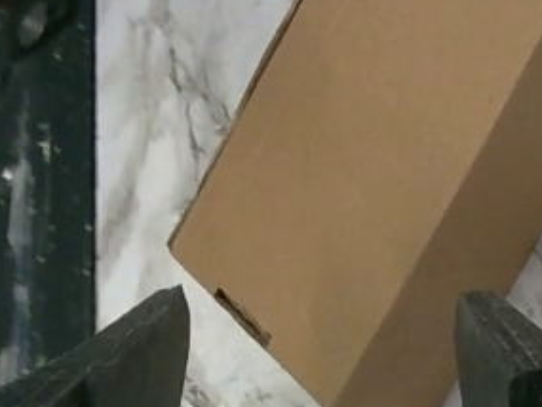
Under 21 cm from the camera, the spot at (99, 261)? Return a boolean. False
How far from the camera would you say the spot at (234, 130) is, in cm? 25.3 cm
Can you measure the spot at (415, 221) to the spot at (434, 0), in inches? 2.5 in
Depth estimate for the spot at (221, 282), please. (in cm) 23.8 cm
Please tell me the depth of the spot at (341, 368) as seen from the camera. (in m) 0.197 m
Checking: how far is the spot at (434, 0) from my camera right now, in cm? 20.6 cm
